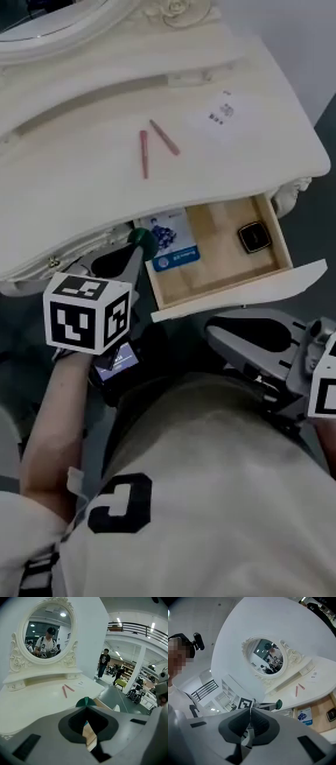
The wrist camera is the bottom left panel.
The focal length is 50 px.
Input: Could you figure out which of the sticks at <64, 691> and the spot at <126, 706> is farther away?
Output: The spot at <126, 706>, by depth.
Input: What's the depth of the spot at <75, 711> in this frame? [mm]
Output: Maybe 77 mm.
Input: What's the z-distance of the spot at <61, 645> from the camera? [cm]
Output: The spot at <61, 645> sits about 41.6 cm away.
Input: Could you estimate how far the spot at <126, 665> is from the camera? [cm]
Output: It's 401.6 cm away.
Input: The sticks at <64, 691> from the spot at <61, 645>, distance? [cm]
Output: Approximately 45.2 cm.
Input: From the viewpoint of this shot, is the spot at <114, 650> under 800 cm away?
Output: Yes
